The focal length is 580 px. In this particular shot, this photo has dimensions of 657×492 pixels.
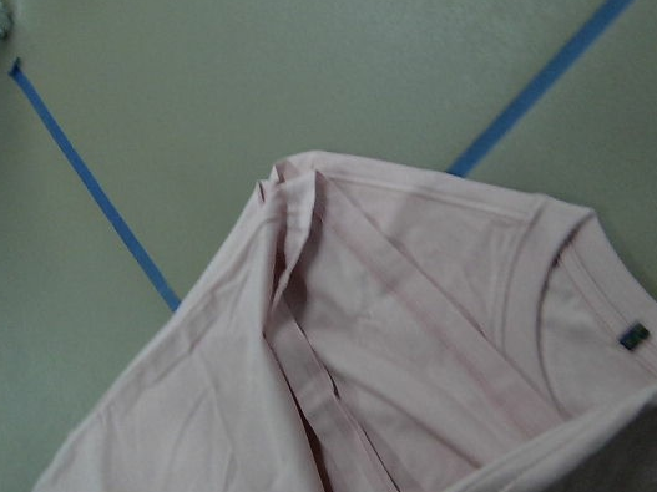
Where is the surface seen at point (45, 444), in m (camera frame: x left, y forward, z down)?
(0.209, 0.424, 0.147)

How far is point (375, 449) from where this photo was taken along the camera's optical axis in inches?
12.20

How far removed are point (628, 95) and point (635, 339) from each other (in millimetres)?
115

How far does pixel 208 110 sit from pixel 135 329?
15.8cm

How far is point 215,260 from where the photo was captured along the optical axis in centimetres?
37.3

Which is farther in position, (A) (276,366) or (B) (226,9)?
(B) (226,9)

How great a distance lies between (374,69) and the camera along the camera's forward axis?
0.334 metres

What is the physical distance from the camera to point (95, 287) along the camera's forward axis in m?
0.419

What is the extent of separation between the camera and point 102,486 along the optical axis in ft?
1.290

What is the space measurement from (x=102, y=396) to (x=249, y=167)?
0.193 meters

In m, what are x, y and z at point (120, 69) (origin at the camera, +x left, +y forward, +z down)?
(0.155, 0.431, -0.132)

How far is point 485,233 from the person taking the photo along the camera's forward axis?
0.297 metres

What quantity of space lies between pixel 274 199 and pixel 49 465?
26.2cm

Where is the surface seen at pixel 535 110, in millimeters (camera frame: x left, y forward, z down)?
(-105, 292, -69)

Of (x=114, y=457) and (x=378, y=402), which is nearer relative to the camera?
(x=378, y=402)

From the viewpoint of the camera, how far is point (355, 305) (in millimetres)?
325

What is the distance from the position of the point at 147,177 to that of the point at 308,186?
0.131 m

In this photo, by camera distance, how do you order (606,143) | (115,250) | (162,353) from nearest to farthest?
(606,143)
(162,353)
(115,250)

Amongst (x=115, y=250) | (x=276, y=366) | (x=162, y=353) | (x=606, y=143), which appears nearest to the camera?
(x=606, y=143)

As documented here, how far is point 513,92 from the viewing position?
296 mm

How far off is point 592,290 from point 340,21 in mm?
208

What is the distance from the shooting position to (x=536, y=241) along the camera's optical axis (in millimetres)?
285

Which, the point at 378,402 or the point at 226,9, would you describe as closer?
the point at 378,402
